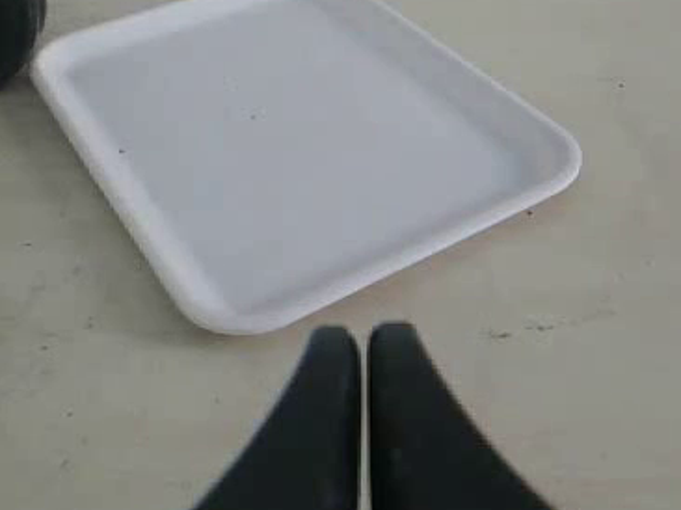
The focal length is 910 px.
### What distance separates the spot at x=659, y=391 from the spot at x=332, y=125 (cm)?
About 20.4 centimetres.

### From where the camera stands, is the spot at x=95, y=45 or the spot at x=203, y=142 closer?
The spot at x=203, y=142.

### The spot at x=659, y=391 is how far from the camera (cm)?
About 32.5 centimetres.

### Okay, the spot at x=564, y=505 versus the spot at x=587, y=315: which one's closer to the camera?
The spot at x=564, y=505.

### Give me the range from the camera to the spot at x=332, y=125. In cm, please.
About 45.1 centimetres.

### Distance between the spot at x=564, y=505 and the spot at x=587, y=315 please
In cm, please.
About 8.1 centimetres.

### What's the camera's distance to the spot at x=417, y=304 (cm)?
About 36.1 centimetres.

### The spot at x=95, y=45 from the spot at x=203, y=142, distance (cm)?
About 11.9 centimetres.

